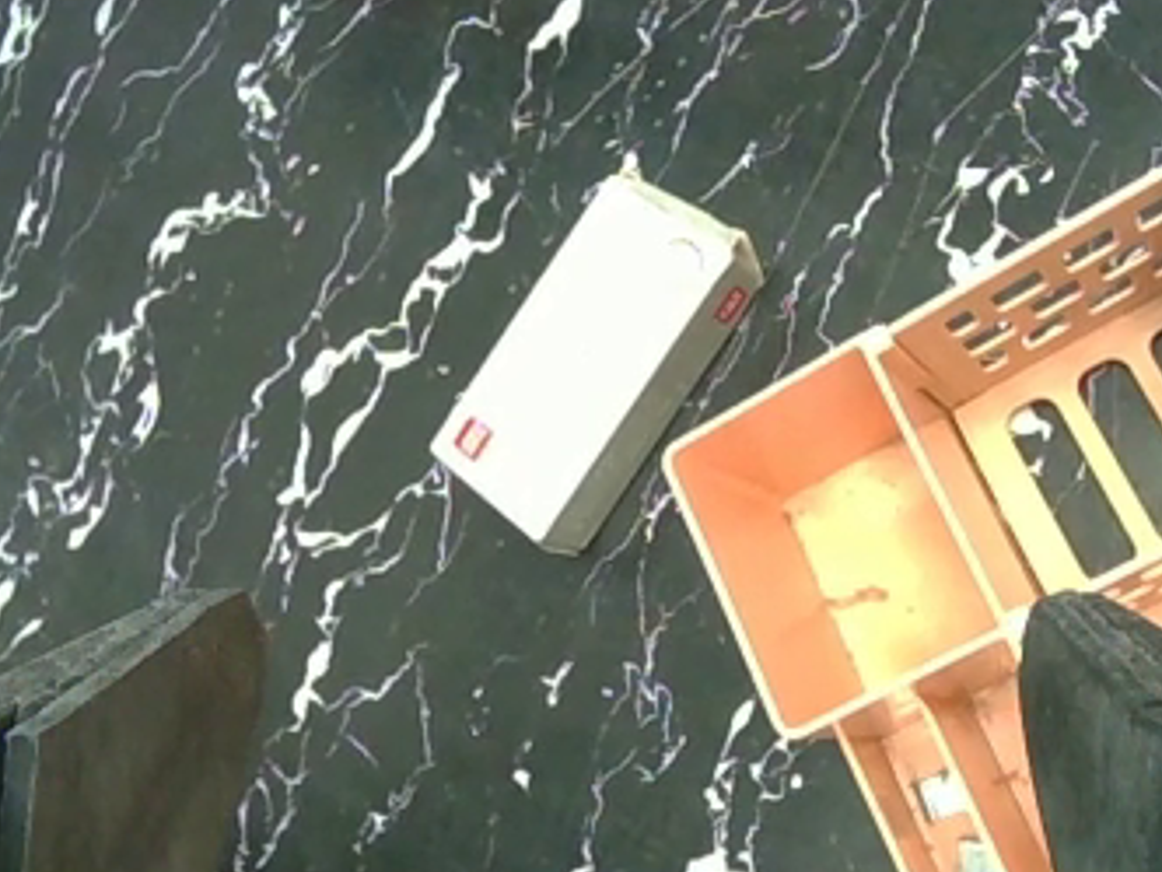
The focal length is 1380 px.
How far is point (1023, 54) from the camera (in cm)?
44.0
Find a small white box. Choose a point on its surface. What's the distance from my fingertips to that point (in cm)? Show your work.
Where the fingertips would meet: pixel (627, 616), depth ≈ 14.9 cm
Small white box: pixel (596, 362), depth ≈ 44.3 cm
Forward = object depth - fingertip depth = 44.3 - 14.9 = 29.4 cm
Right of the fingertips ≈ -2.6 cm
Down from the fingertips ≈ -4.8 cm
Total distance = √(forward² + right² + down²) = √(29.4² + (-2.6)² + (-4.8)²) = 29.9 cm
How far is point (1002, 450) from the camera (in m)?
0.414
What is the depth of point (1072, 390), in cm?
40.8
